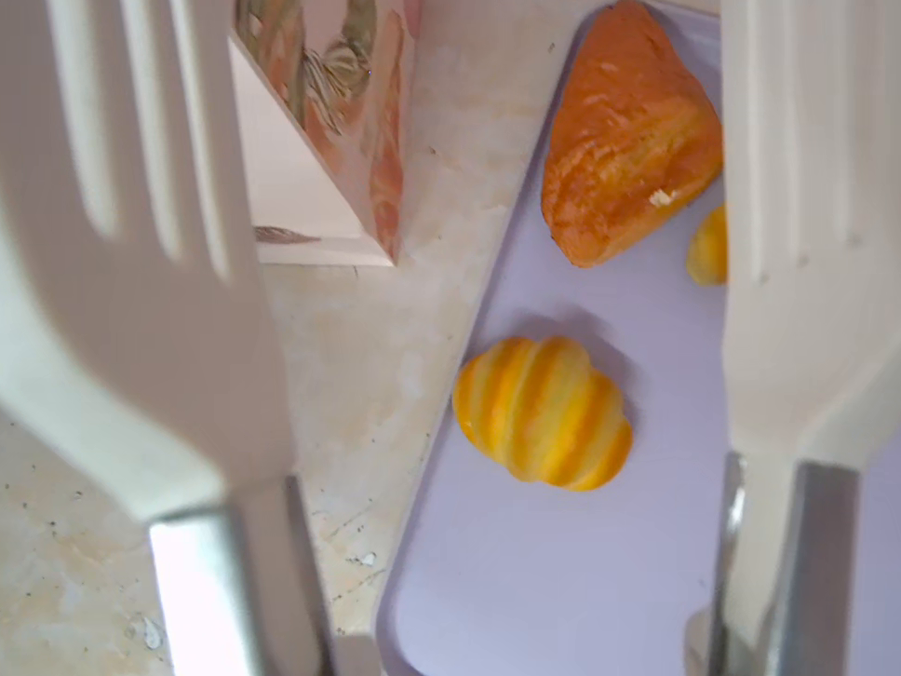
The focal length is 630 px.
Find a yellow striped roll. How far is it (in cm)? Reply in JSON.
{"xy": [537, 408], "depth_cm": 28.8}
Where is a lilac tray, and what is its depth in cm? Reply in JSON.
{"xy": [543, 594], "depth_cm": 31.6}
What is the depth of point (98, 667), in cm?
32.5
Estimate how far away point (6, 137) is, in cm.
4.1
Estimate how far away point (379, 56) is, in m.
0.294
